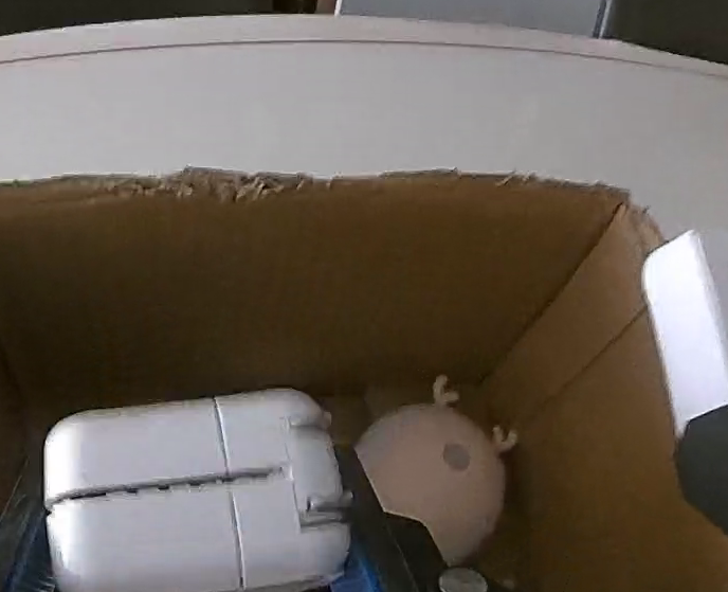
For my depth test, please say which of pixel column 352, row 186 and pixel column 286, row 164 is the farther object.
pixel column 286, row 164
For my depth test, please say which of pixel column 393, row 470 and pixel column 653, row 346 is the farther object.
pixel column 393, row 470
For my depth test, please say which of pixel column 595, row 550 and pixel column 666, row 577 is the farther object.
pixel column 595, row 550
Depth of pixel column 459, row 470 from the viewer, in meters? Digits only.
0.259
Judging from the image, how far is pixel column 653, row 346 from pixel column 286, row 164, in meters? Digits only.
0.256
